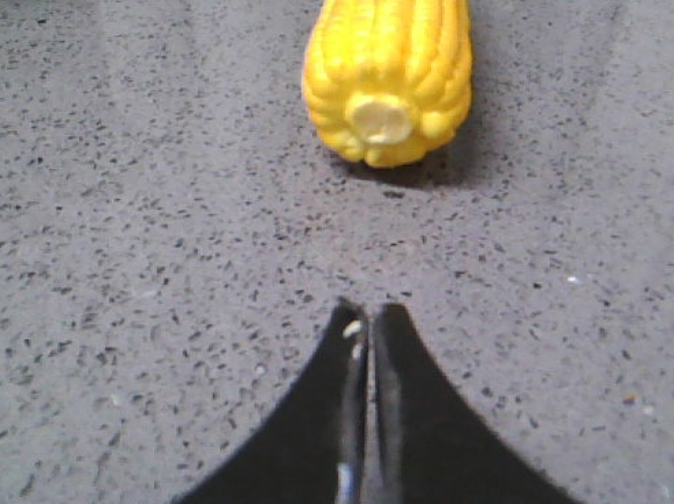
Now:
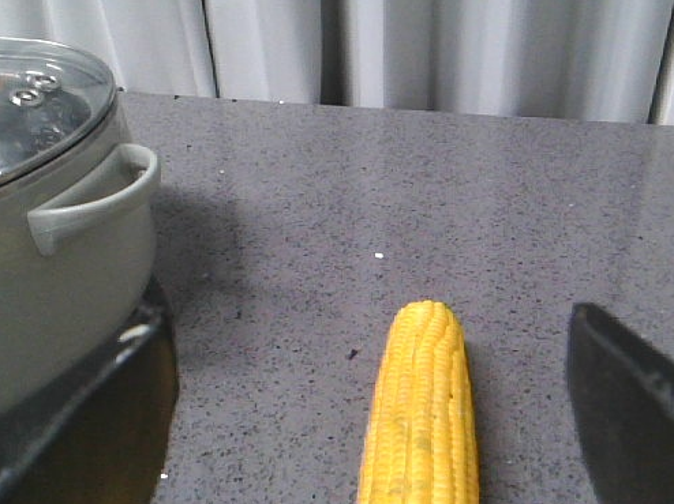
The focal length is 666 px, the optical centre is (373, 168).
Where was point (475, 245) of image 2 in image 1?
out of view
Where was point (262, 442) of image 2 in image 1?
[195, 32]
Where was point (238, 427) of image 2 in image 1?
[164, 19]
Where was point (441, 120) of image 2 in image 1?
out of view
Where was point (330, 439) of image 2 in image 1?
[282, 36]
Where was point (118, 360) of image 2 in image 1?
on the gripper
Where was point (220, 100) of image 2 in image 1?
out of view
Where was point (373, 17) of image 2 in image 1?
out of view
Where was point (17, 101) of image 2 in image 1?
out of view
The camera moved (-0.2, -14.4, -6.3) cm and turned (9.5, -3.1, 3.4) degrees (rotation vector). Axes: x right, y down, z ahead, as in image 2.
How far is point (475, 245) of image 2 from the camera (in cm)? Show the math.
In image 1: out of view, so can't triangulate
Estimated depth ≈ 48.8 cm
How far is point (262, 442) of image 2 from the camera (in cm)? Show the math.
In image 1: (195, 32)
Lens distortion: small
With the camera's turn undone = (195, 32) rotated by (-9.5, 3.1, -3.4) degrees = (232, 155)
Shift in y = 155 − 442 = -287 px
Pixels from centre = 155 − 168 = -13 px
Depth = (focal length × move down − pixels from centre × move ahead) ÷ shift = (666 × (-14.4) − (-13) × (-6.3)) ÷ (-287) = (-9590.4 − 81.9) ÷ (-287) = -9672.3 ÷ (-287) = 33.7 cm
